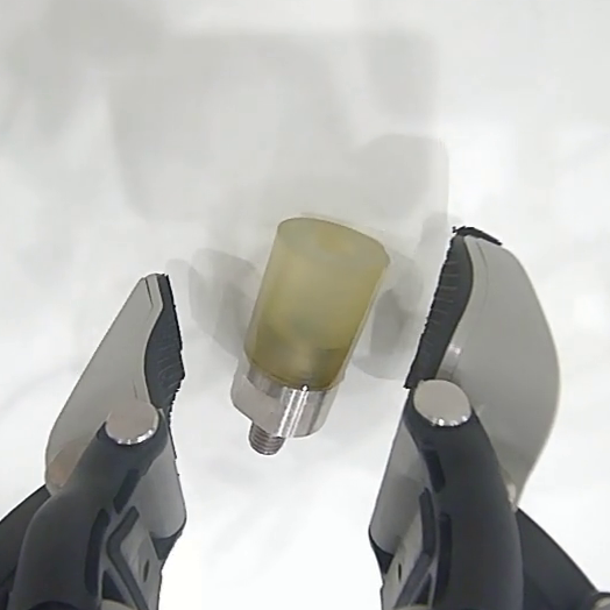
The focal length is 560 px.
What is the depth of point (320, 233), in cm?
12.8
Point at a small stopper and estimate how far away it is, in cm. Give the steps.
Position in the image: (305, 328)
Endpoints: (248, 321), (353, 354)
Size in the image = sqrt((353 - 248)^2 + (354 - 321)^2) = 110 px
Physical size ≈ 2.5 cm
Distance from the camera = focal length * physical size / size in the image = 560 * 2.5 / 110 = 12.7 cm
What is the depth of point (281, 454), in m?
0.169
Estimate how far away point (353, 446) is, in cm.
16.5
